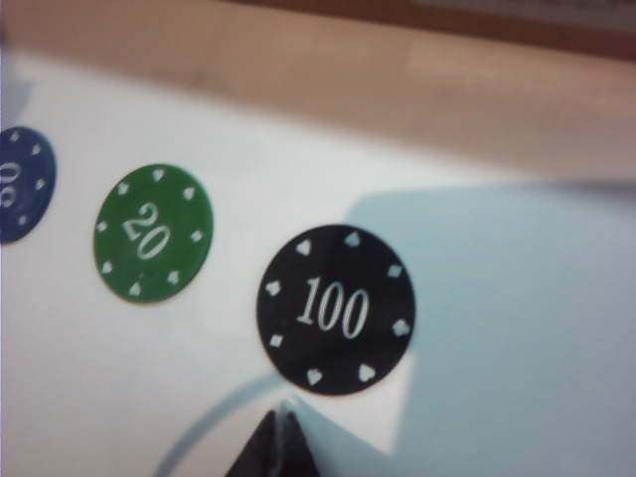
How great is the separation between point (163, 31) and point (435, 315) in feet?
0.375

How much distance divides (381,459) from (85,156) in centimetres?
12.1

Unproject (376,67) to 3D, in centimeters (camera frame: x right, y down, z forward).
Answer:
(1.3, -4.2, 11.2)

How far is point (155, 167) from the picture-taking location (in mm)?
130

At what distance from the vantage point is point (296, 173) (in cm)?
11.6

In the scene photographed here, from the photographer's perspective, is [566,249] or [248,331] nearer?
[566,249]

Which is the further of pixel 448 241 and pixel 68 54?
pixel 68 54

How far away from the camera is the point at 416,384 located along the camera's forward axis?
0.099m

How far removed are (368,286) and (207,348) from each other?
0.046 metres

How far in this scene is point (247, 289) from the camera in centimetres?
11.6

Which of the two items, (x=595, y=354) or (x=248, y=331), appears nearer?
(x=595, y=354)

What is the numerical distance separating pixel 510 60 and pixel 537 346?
6.2 centimetres

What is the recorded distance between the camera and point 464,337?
9.7cm

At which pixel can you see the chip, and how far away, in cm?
[337,309], 10.7 cm

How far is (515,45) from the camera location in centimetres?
10.1

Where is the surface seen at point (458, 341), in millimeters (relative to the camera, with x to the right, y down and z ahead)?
(29, 22, 98)

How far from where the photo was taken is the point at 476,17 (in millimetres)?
98

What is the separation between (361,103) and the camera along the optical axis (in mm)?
112
